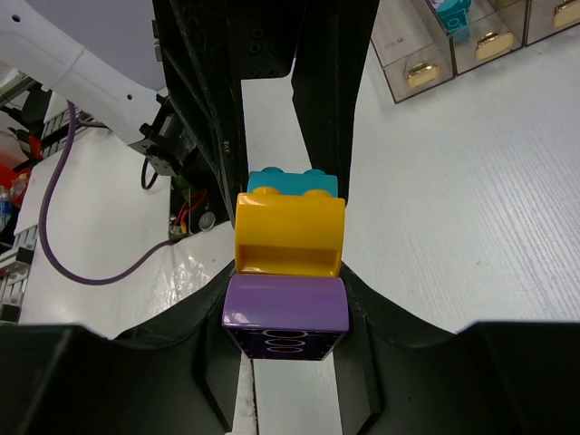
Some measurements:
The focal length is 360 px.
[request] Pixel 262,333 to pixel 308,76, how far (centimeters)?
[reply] 11.0 cm
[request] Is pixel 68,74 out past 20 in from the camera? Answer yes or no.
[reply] no
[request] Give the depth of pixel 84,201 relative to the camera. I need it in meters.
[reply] 0.725 m
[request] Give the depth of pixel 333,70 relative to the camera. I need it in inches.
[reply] 5.1 in
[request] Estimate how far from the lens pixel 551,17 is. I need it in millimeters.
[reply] 386 mm
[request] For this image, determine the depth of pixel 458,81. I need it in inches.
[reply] 17.3 in
